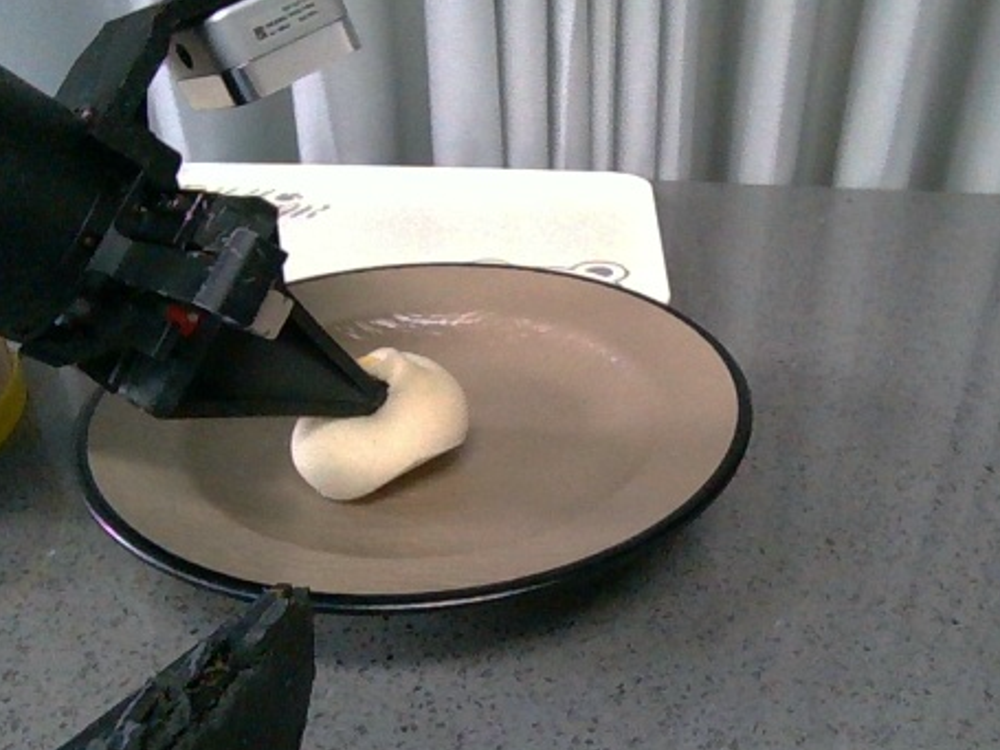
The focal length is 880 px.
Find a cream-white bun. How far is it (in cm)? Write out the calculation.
Pixel: (350, 458)
Edges: (294, 464), (453, 378)
Size in the image = √((453 − 294)² + (464 − 378)²) = 181 px
Physical size ≈ 5.9 cm
Distance = focal length × physical size / size in the image = 880 × 5.9 / 181 = 28.7 cm
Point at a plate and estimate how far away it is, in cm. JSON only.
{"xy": [609, 405], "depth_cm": 33.9}
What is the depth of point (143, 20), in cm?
23.1
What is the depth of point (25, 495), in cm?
33.2
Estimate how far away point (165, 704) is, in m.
0.076
